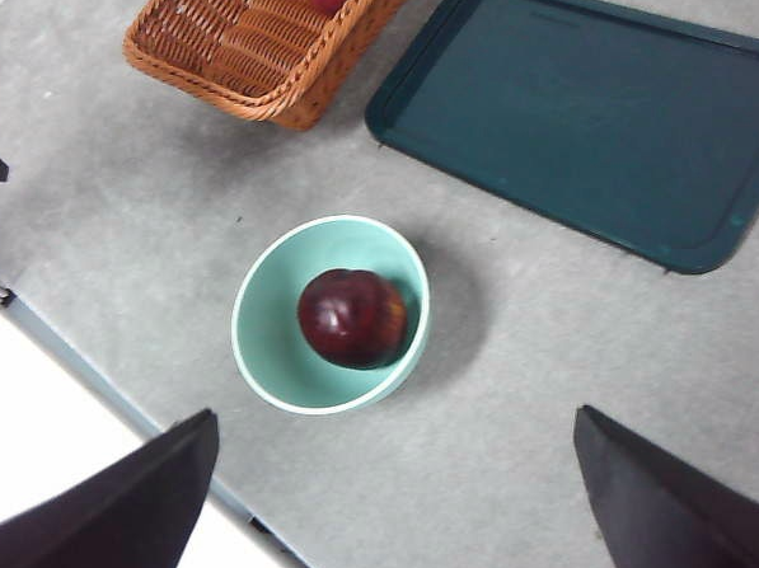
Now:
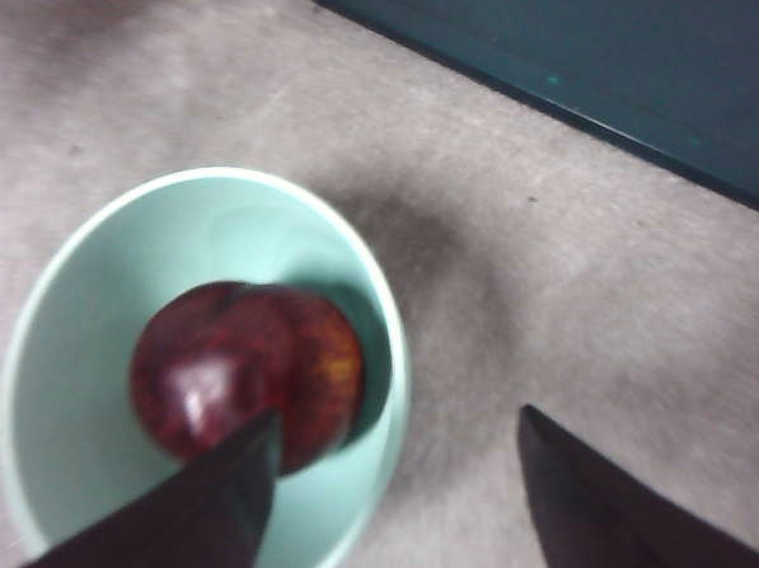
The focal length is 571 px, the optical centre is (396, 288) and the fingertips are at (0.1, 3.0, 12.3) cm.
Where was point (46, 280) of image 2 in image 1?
[250, 273]
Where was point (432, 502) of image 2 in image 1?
[441, 389]
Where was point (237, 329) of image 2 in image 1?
[352, 284]
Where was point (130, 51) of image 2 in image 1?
[272, 166]
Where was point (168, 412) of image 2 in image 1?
[320, 319]
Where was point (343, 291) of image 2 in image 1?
[395, 282]
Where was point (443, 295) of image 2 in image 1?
[447, 287]
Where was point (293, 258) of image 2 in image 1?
[370, 265]
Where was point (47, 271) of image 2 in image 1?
[251, 270]
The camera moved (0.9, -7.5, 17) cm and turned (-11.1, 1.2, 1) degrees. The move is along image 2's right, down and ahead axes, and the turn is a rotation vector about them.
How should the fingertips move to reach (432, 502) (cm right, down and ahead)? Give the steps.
Same point in image 1: (441, 389)
Lens distortion: small
With the camera's turn undone = (441, 389) rotated by (11.1, -1.2, -1) degrees = (429, 277)
Shift in y = 277 - 502 = -225 px
Pixels from centre = 277 - 288 = -11 px
Depth = (focal length * move down - pixels from centre * move ahead) / shift = (571 * (-7.5) - (-11) * 17) / (-225) = (-4282.5 - (-187)) / (-225) = -4095.5 / (-225) = 18.2 cm
Right of the camera = (x - centre x) * depth / focal length = (432 - 396) * 18.2 / 571 = 1.1 cm
Down from the camera = (y - centre y) * depth / focal length = (502 - 288) * 18.2 / 571 = 6.8 cm
From the fingertips = (right, down, depth) - fingertips = (1.1, 6.8, 18.2) - (0.1, 3.0, 12.3) = (1.0, 3.8, 5.9) cm
Between the fingers? no
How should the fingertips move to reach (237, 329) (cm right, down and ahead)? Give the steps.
Same point in image 1: (352, 284)
Lens distortion: small
With the camera's turn undone = (352, 284) rotated by (11.1, -1.2, -1) degrees = (338, 173)
Shift in y = 173 - 329 = -156 px
Pixels from centre = 173 - 288 = -115 px
Depth = (focal length * move down - pixels from centre * move ahead) / shift = (571 * (-7.5) - (-115) * 17) / (-156) = (-4282.5 - (-1955)) / (-156) = -2327.5 / (-156) = 14.9 cm
Right of the camera = (x - centre x) * depth / focal length = (237 - 396) * 14.9 / 571 = -4.1 cm
Down from the camera = (y - centre y) * depth / focal length = (329 - 288) * 14.9 / 571 = 1.1 cm
From the fingertips = (right, down, depth) - fingertips = (-4.1, 1.1, 14.9) - (0.1, 3.0, 12.3) = (-4.2, -1.9, 2.6) cm
Between the fingers? no
